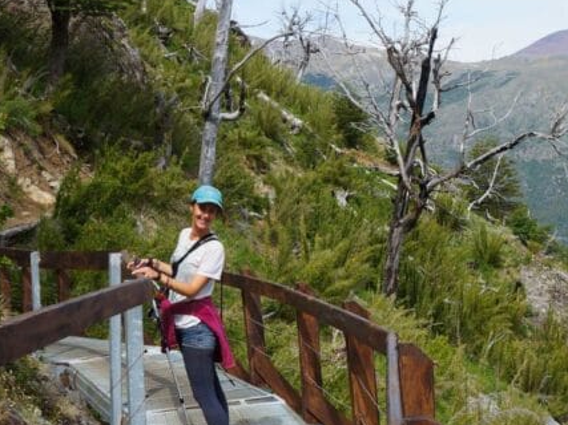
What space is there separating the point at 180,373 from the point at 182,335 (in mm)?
3118

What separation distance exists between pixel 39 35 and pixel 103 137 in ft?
7.74

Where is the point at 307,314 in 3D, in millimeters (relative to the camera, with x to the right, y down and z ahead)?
(186, 727, 5433)

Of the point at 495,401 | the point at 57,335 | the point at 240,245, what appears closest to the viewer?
the point at 57,335

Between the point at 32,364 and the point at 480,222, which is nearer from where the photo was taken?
the point at 32,364

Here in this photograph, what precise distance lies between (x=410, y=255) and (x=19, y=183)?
265 inches

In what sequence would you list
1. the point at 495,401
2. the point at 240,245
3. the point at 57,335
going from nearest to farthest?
the point at 57,335, the point at 495,401, the point at 240,245

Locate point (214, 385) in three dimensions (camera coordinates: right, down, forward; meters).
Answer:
(-0.41, 1.09, 4.87)

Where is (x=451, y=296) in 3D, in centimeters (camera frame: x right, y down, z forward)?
(312, 157, 1373)

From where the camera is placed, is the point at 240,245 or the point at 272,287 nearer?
the point at 272,287

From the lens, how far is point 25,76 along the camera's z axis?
42.0 feet

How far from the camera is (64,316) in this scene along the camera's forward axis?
2949 millimetres

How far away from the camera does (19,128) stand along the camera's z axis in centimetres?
1234

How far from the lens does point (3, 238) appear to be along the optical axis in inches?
407

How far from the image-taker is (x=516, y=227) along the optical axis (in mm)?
21393

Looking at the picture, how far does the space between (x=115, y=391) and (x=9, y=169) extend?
280 inches

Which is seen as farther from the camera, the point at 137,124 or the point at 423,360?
the point at 137,124

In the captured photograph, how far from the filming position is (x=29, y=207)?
37.4 ft

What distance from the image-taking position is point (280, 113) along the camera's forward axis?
63.0 feet

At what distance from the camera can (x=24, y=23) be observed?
14.6 meters

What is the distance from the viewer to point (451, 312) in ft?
43.4

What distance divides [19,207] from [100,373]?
458cm

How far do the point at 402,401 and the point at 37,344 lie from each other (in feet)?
4.91
